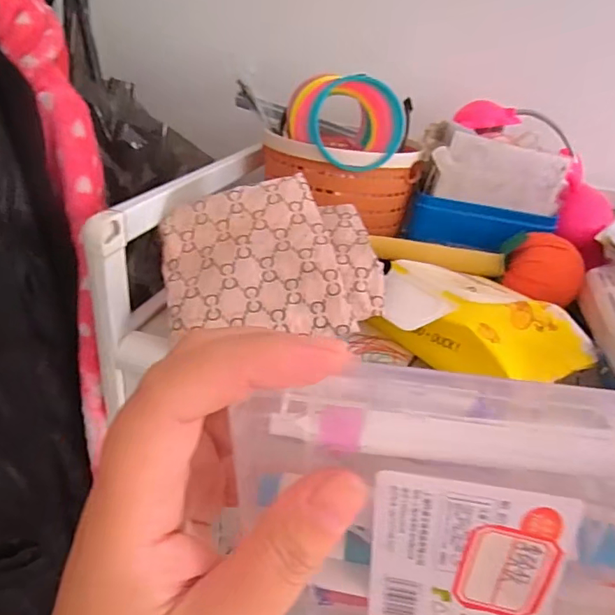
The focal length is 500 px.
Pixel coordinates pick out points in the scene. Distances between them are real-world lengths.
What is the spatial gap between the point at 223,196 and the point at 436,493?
288 millimetres

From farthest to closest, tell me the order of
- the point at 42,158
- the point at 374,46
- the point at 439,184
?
the point at 374,46 > the point at 439,184 > the point at 42,158

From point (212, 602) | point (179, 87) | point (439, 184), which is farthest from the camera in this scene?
point (179, 87)

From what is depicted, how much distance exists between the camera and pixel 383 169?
487mm

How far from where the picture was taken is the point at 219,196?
1.232 ft

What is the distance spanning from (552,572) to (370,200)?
1.320 ft

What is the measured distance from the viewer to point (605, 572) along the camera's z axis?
0.141 m

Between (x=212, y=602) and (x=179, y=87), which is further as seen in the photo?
(x=179, y=87)

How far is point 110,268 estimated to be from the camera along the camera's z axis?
343mm

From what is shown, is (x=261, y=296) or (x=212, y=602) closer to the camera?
(x=212, y=602)

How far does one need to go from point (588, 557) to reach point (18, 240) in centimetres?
35.7

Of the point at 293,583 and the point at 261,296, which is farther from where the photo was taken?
the point at 261,296

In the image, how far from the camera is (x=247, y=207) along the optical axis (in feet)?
1.210

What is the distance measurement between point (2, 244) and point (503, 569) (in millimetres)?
334

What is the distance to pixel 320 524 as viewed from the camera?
0.452ft

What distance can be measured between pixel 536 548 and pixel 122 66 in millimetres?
581

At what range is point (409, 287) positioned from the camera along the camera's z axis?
0.397 metres

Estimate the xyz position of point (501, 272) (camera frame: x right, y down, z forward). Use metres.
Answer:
(0.177, -0.032, 0.455)

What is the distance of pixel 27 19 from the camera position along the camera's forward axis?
0.348 metres

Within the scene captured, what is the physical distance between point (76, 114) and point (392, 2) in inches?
22.84

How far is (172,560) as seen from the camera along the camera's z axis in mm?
137

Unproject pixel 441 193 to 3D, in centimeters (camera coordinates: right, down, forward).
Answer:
(13.5, -11.5, 50.1)

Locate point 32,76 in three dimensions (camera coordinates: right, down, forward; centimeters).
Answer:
(-19.2, -16.1, 34.8)
